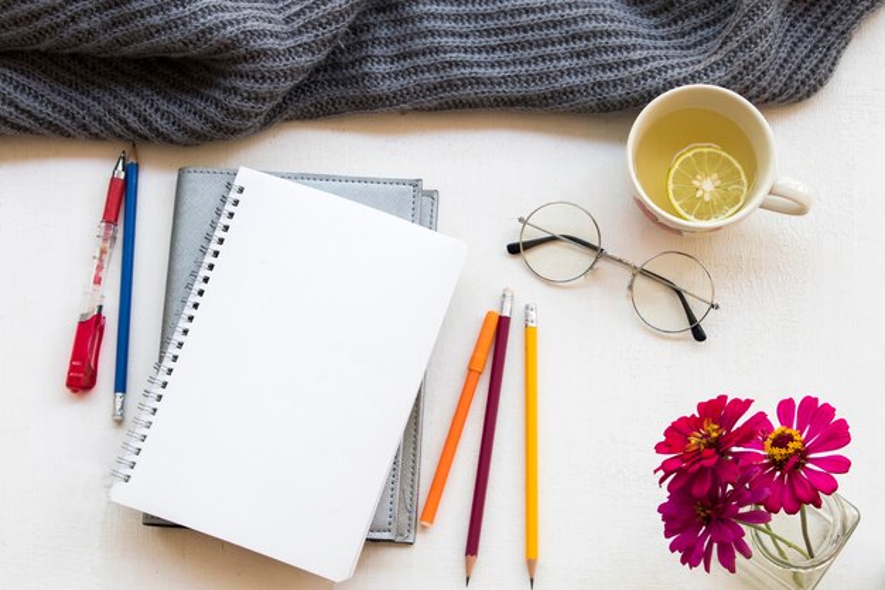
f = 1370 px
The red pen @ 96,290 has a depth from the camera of 34.1 inches.
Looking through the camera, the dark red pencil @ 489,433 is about 33.6 inches away.
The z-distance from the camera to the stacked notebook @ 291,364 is 32.7 inches.
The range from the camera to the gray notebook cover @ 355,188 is 34.2 inches.
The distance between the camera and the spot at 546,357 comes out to 34.2 inches.
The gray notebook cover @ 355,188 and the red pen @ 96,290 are 6.9 inches apart.
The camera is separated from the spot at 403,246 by 33.2 inches.
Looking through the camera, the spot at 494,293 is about 34.5 inches away.
